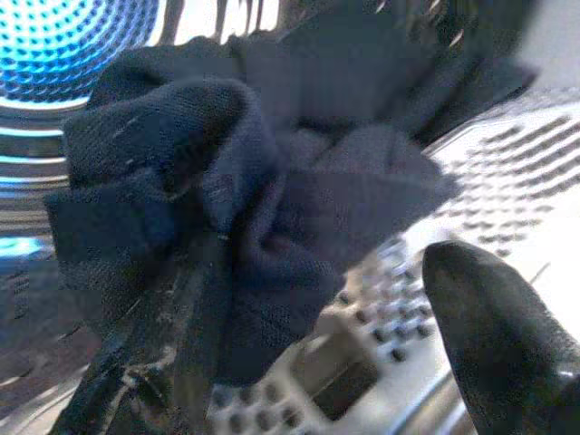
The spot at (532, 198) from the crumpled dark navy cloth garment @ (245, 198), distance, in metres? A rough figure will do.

Roughly 0.12 m in a straight line.

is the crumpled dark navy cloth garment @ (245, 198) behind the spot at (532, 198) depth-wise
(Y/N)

N

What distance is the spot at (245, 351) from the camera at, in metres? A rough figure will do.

That's 0.09 m.

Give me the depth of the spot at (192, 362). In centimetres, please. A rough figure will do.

7 cm or so.

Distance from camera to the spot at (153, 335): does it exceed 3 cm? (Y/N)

Y

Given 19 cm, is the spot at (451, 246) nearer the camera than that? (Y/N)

Y

